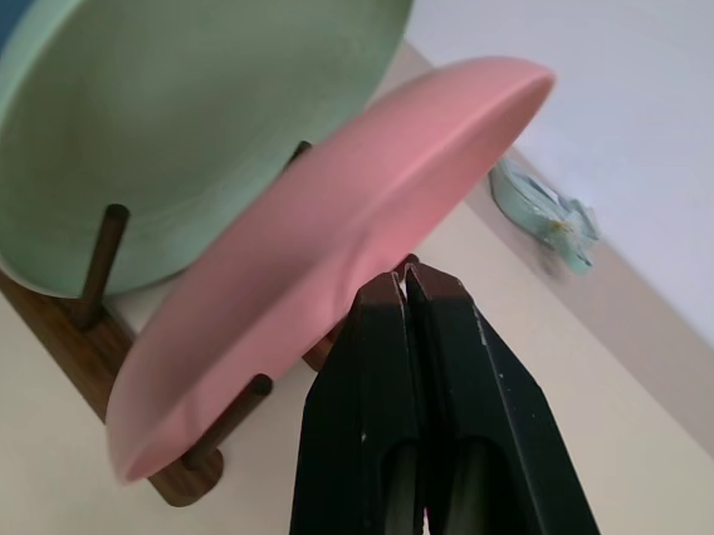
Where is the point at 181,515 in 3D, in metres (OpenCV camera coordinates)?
(-0.073, 0.103, 0.208)

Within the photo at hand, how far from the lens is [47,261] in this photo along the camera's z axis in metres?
0.171

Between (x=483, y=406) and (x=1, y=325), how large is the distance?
23.1 centimetres

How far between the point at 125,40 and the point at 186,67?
3.2cm

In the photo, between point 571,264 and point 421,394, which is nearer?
point 421,394

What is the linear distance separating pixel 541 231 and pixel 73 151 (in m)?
0.436

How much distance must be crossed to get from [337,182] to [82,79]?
0.096 m

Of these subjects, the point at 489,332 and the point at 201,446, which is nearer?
the point at 489,332

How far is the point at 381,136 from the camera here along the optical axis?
99 mm

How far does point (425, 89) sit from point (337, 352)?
62 millimetres

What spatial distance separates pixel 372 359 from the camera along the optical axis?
2.66 inches

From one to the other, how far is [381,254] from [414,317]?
12.3 cm

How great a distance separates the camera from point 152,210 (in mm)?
221

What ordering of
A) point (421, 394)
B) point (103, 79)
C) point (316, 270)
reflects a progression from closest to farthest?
1. point (421, 394)
2. point (316, 270)
3. point (103, 79)

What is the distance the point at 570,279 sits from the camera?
0.489 meters

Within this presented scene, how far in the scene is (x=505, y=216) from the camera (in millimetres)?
497

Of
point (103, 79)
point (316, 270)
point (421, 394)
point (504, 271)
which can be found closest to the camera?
point (421, 394)

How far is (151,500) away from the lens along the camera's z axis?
20.6 cm

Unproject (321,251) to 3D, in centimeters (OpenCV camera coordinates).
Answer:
(-0.6, -0.3, 9.0)

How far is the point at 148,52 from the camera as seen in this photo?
0.157 meters

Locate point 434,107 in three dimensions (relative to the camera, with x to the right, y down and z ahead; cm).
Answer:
(1.6, -3.3, 10.1)

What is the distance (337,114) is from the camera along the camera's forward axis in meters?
0.249

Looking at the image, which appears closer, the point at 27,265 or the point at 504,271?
the point at 27,265
